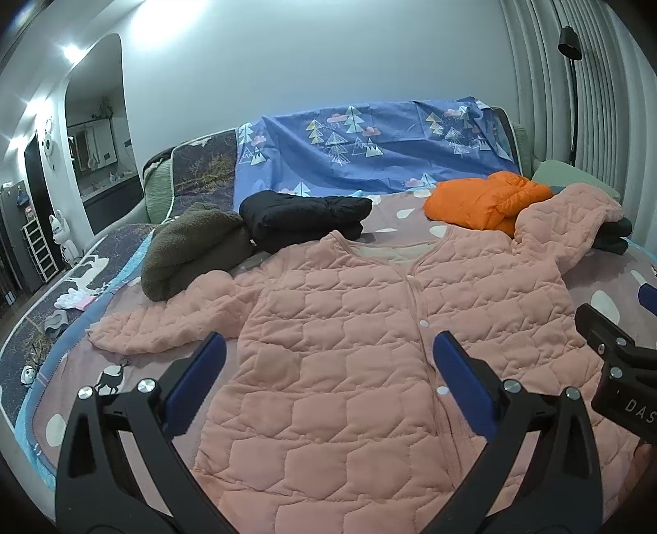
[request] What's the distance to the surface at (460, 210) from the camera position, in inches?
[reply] 20.0 in
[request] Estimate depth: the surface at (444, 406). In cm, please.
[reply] 18.0 cm
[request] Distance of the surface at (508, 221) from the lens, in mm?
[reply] 412 mm
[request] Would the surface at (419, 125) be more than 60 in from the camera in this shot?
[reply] no
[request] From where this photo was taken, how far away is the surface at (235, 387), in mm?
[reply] 213 mm
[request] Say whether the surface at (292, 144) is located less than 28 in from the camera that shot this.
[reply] no
